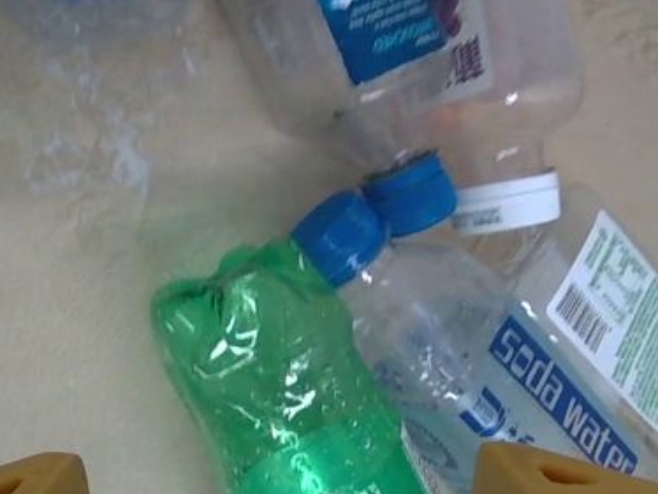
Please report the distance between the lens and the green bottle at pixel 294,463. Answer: approx. 7.5 in
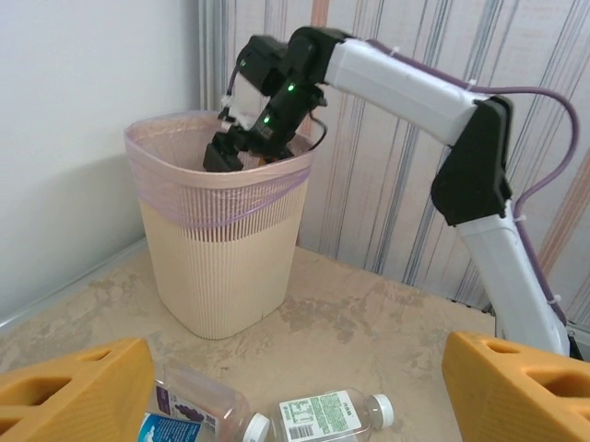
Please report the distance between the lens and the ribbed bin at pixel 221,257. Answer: approx. 19.6 in
